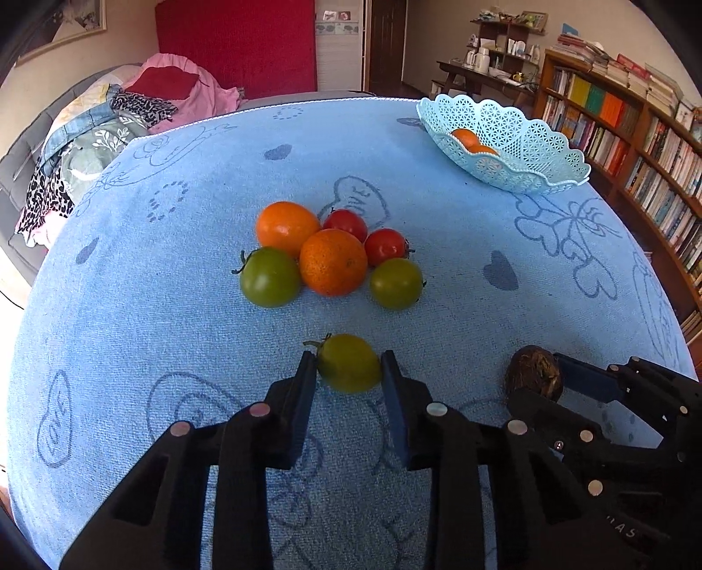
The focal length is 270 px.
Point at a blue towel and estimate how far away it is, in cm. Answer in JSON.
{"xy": [176, 263], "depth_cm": 17.2}
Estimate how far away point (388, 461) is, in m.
0.112
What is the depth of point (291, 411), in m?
0.081
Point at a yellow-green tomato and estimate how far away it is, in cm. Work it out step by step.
Position in the image: (349, 362)
Endpoints: (343, 334), (354, 394)
Size in pixels = sqrt((354 - 343)^2 + (394 - 334)^2) = 61 px
Real size ≈ 2.9 cm
Distance from the camera = focal length * real size / size in pixels = 270 * 2.9 / 61 = 12.8 cm
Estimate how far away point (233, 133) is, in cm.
30.6
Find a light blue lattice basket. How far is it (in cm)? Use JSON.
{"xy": [533, 147], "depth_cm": 27.1}
